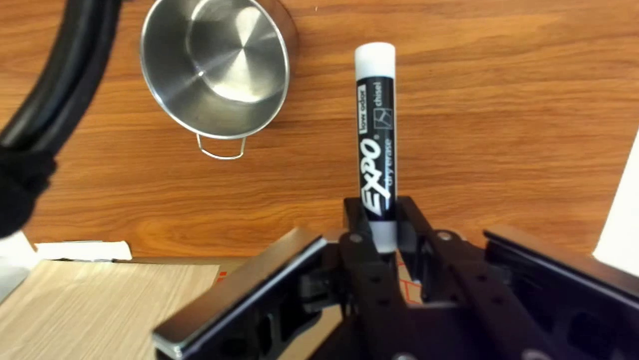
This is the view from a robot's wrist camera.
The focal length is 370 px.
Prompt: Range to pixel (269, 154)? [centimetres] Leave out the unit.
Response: 34.3

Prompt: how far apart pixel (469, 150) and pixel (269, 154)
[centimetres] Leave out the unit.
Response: 17.9

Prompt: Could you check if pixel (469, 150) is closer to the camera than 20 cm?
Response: No.

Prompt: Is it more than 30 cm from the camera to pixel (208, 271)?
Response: Yes.

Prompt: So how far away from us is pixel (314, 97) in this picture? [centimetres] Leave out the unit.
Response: 31.1

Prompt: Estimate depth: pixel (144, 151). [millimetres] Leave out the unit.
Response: 360

